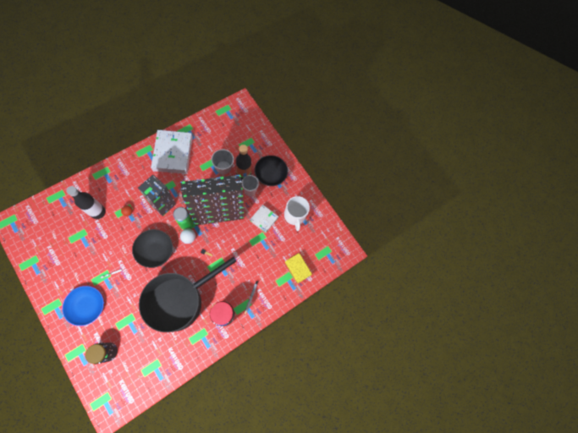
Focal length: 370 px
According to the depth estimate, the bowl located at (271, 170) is 5.2 feet from the camera.
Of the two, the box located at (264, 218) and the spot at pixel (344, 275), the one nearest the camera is the box located at (264, 218).
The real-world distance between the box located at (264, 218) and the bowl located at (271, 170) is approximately 0.7 feet.
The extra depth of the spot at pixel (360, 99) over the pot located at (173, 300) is 4.6 feet.
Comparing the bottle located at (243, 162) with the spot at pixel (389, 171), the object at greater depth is the spot at pixel (389, 171).
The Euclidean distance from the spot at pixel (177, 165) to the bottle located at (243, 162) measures 1.0 feet.
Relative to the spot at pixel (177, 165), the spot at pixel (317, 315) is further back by 2.5 feet.
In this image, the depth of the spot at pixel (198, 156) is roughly 5.1 feet.
